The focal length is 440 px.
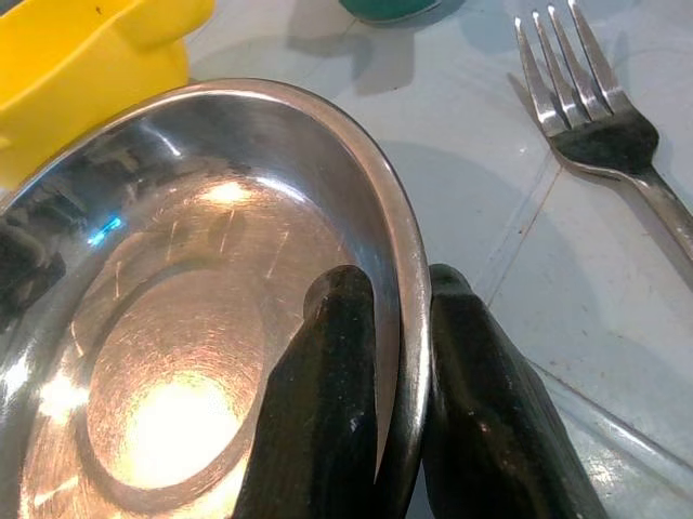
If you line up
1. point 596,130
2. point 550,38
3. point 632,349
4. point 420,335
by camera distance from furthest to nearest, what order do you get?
point 550,38
point 596,130
point 632,349
point 420,335

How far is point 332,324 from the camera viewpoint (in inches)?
2.85

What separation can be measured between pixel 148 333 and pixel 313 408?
10.6 centimetres

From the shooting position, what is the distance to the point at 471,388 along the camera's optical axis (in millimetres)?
61

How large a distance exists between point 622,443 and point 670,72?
104mm

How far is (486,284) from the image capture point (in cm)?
11.4

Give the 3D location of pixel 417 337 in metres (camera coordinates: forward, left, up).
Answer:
(0.072, -0.012, -0.014)

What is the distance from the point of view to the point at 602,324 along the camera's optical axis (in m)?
0.100

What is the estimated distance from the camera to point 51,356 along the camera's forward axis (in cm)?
15.3

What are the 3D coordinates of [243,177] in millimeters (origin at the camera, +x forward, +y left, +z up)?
(155, 36, 26)

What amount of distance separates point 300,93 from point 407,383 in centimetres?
8.4

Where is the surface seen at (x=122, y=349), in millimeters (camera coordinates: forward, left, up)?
(146, 75, -33)

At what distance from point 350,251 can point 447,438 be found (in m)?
0.070

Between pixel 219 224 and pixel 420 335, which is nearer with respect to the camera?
pixel 420 335

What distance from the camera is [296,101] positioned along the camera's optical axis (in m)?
0.118

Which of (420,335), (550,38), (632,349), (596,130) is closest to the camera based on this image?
(420,335)

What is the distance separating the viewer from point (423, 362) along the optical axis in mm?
70

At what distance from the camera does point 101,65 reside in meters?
0.136

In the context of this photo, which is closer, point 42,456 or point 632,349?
point 632,349

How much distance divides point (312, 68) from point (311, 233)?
0.291 ft

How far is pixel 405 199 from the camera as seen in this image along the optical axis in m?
0.093

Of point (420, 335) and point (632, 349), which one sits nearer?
point (420, 335)

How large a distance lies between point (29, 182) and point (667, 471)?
0.190 meters
